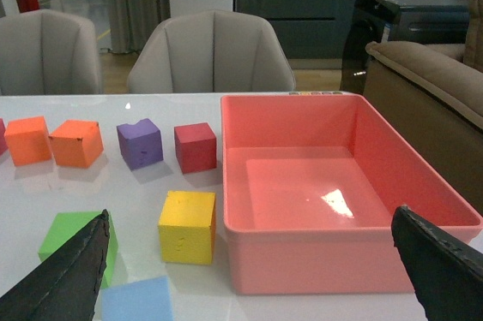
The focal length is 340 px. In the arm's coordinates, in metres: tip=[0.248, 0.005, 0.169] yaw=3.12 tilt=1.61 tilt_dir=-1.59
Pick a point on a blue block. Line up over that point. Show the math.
Blue block: at (136, 308)
Where the gripper would land: below the picture
Error right in the picture: about -0.076 m
Error up in the picture: about 0.111 m
Picture right, in the arm's axes = (cos(yaw), sin(yaw)) = (cos(3.12), sin(3.12)) = (-1.000, 0.022)
Picture up, in the arm's axes = (-sin(yaw), cos(yaw)) = (-0.022, -1.000)
Move = error right * picture right + error up * picture up = -0.076 * (-1.000, 0.022) + 0.111 * (-0.022, -1.000) = (0.074, -0.113) m
New position = tip + move = (0.248, 0.005) + (0.074, -0.113) = (0.322, -0.108) m
Distance to move = sqrt(0.074^2 + (-0.113)^2) = 0.135 m
Lined up before moving (within 0.02 m)? 0.135 >= 0.02, so no
